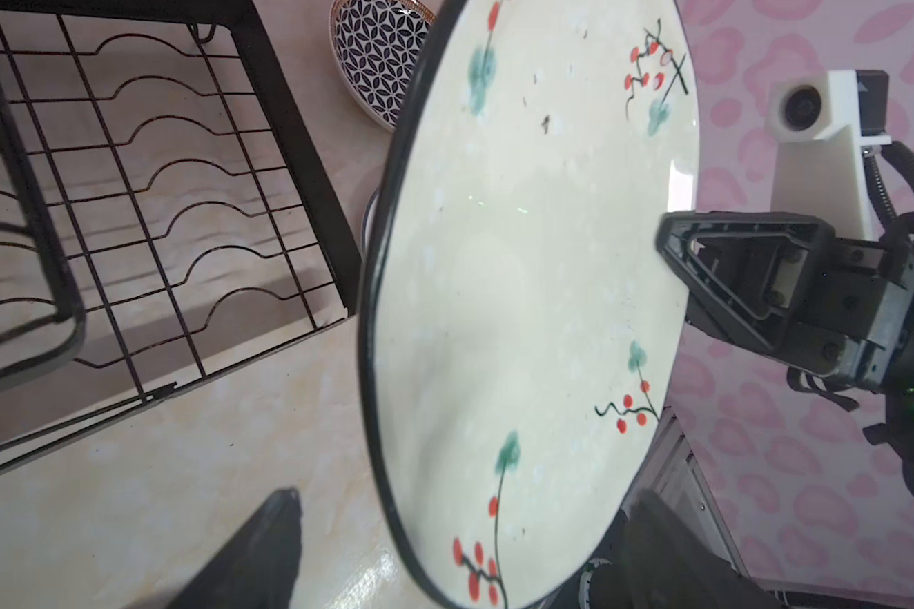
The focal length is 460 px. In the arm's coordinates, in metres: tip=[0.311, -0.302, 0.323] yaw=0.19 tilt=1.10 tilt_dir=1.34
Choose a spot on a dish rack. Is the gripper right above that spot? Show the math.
Dish rack: pixel (166, 239)
Spot straight below the gripper: (431, 512)
Gap right in the picture ~ -0.049 m
Gap up in the picture ~ 0.171 m
Picture right, in the arm's axes = (cos(yaw), sin(yaw)) = (cos(0.19), sin(0.19)) = (0.982, 0.189)
Picture up, in the arm's axes = (-sin(yaw), cos(yaw)) = (-0.189, 0.982)
Move = gap right * picture right + gap up * picture up = -0.049 * (0.982, 0.189) + 0.171 * (-0.189, 0.982) = (-0.080, 0.159) m
Goal = tip + move = (0.311, -0.302) + (-0.080, 0.159) = (0.231, -0.143) m
Distance to move = sqrt((-0.080)**2 + 0.159**2) = 0.178 m
Lined up (within 0.02 m)? 0.178 >= 0.02, so no
